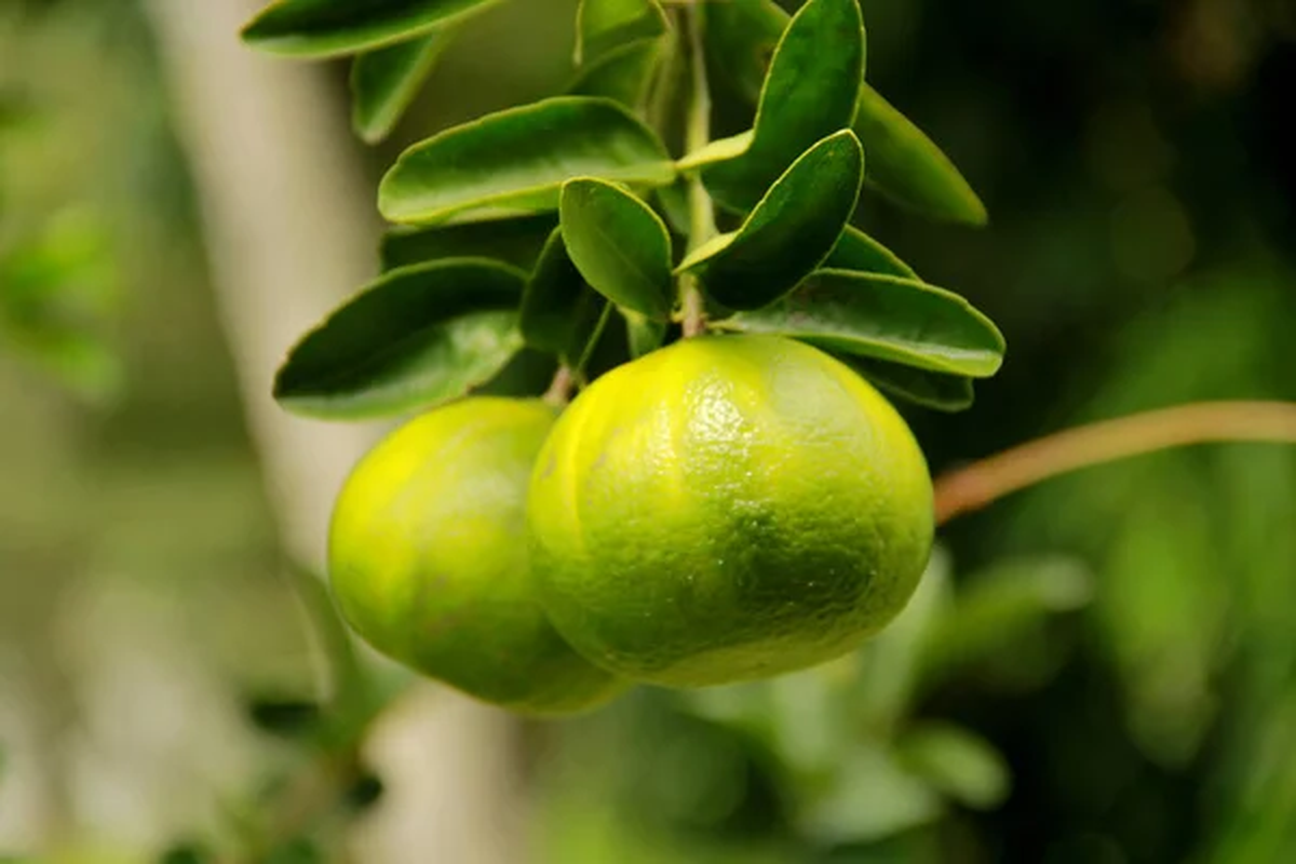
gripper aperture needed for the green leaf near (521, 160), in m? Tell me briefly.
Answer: Best guess: 0.017 meters.
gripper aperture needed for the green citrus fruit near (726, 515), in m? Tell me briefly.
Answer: Best guess: 0.057 meters.
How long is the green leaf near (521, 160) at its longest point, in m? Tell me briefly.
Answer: 0.044 meters, roughly.
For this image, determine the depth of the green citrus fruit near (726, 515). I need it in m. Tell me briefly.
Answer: 0.330 meters from the camera.
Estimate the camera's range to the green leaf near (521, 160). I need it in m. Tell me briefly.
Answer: Looks like 0.369 meters.
